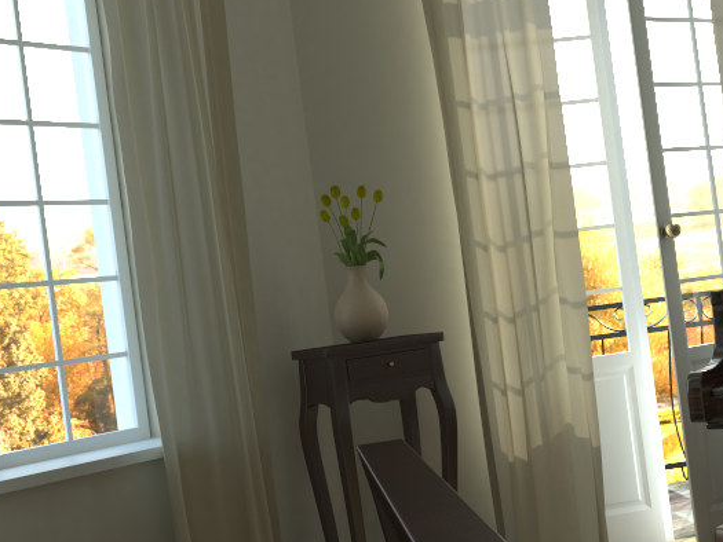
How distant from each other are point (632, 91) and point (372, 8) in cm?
796

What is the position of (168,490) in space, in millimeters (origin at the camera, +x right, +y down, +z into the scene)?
(-677, 777, 4380)

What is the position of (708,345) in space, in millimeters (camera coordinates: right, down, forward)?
(1525, 330, 5261)

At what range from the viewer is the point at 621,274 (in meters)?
5.48

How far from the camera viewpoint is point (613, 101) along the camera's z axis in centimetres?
555

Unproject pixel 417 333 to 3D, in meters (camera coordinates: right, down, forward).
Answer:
(0.24, 0.26, 5.11)

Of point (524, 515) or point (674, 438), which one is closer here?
point (524, 515)

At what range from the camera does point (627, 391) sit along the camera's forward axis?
5.46 m

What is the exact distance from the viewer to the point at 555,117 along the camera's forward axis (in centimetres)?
500

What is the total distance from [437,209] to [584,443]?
1154 millimetres

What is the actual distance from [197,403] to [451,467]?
1038mm

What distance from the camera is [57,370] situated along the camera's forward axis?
14.7 feet

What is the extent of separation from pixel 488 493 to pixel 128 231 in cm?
182

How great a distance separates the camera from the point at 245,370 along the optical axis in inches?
174

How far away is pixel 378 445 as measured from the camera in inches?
53.0

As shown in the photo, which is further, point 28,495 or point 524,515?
point 524,515

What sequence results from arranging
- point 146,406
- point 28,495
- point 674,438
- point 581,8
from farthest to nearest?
point 674,438 > point 581,8 > point 146,406 > point 28,495

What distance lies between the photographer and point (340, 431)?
4488 millimetres

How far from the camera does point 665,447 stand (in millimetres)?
12465

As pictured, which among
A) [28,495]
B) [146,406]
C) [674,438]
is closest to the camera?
[28,495]

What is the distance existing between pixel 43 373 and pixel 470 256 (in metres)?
1.73

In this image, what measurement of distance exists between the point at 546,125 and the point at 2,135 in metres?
2.11

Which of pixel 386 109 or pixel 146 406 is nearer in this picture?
pixel 146 406
